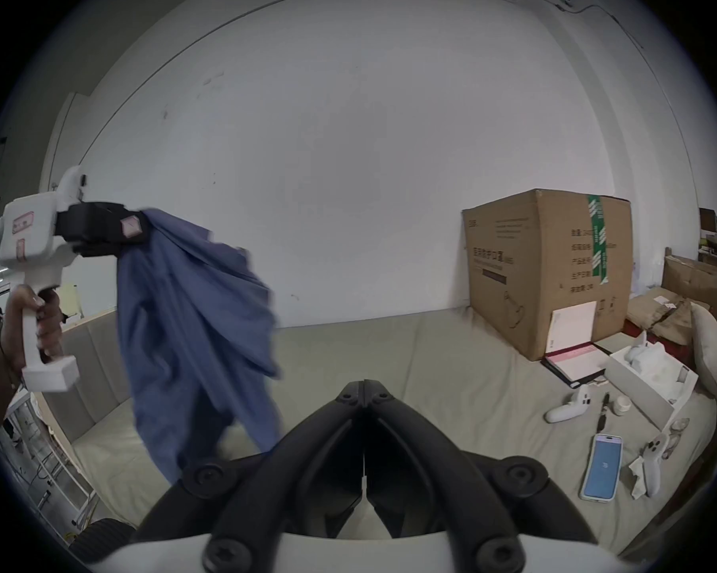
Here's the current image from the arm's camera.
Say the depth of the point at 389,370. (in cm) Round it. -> 65 cm
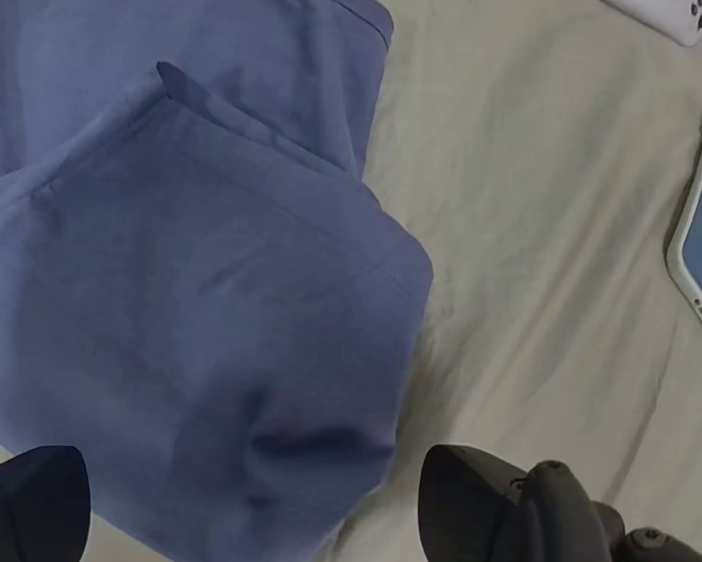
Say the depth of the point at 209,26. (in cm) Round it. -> 17 cm
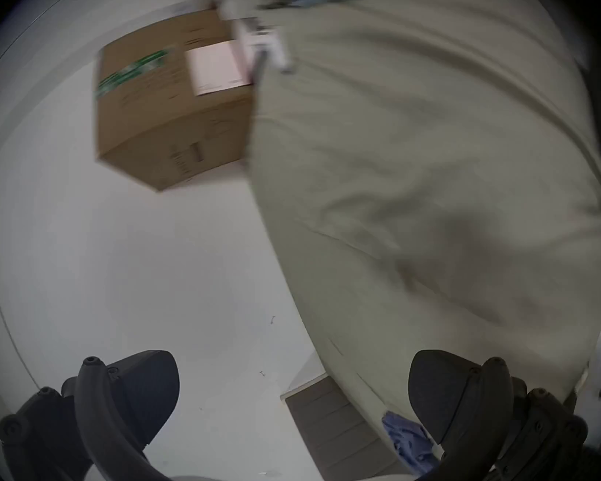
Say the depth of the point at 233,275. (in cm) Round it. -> 109 cm
